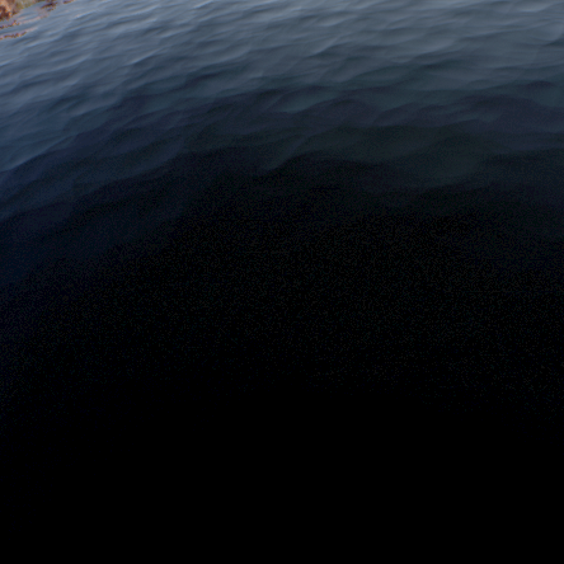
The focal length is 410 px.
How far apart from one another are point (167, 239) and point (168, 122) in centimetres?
1471

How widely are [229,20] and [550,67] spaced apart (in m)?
36.6

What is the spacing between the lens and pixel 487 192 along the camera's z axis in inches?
865

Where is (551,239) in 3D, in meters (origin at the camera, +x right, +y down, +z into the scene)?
(12.58, -2.04, 19.23)

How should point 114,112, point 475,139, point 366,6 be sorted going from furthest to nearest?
point 366,6, point 114,112, point 475,139

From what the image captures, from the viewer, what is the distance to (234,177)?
25.8 m

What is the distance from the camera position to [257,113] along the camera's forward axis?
31.4m

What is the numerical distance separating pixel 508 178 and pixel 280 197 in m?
12.7

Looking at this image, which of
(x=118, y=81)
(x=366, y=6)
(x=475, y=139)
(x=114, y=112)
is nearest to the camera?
(x=475, y=139)

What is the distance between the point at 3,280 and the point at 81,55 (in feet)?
125

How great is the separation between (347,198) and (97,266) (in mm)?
14220

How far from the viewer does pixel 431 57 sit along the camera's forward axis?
114 feet

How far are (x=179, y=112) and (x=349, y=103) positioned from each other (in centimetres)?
1396

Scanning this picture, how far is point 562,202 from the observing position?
20.8 metres

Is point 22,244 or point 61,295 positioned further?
point 22,244

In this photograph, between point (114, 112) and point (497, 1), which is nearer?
point (114, 112)

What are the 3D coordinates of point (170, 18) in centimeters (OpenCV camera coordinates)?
(-1506, -3579, 5327)

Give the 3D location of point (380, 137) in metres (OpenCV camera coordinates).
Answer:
(6.56, -9.69, 26.95)

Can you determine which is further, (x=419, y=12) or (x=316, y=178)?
(x=419, y=12)

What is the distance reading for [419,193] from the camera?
22.5 metres

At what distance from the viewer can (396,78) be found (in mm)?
32733

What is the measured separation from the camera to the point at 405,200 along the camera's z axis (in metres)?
22.3

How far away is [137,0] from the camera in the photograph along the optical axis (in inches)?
2479
